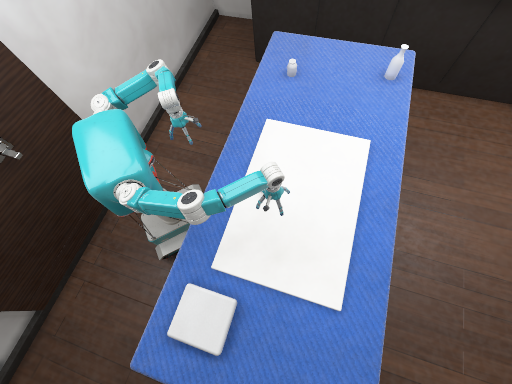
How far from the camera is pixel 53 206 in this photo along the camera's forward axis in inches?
66.44

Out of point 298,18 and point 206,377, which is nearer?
point 206,377

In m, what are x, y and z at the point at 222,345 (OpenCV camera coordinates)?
(-0.135, 0.619, 1.028)

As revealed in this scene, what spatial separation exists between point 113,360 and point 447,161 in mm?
2959

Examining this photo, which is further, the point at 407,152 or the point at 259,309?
the point at 407,152

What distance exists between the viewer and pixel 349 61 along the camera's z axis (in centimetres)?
167.2

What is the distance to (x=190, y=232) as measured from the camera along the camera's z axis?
1273 mm

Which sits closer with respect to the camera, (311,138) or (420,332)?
(311,138)

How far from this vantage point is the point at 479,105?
2354 mm

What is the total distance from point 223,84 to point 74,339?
2523 millimetres

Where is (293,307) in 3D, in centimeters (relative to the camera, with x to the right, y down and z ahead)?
(16.2, 50.0, 110.3)

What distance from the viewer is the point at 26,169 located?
1469 mm

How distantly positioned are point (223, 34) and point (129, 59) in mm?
1383

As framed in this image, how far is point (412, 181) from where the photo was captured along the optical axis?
209.6 centimetres

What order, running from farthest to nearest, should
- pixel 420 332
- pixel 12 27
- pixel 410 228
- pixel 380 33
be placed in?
pixel 380 33 > pixel 410 228 > pixel 420 332 > pixel 12 27

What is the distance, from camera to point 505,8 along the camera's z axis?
1.741 m

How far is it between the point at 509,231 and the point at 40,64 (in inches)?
129.94

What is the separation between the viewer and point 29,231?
157.7 cm

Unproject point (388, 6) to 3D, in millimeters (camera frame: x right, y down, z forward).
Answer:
(1008, -1411, 1940)

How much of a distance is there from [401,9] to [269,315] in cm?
233.4

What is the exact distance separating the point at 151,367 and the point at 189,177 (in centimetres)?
148.5

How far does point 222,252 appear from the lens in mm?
1206

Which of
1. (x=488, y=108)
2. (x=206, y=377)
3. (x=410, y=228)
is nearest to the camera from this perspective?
(x=206, y=377)
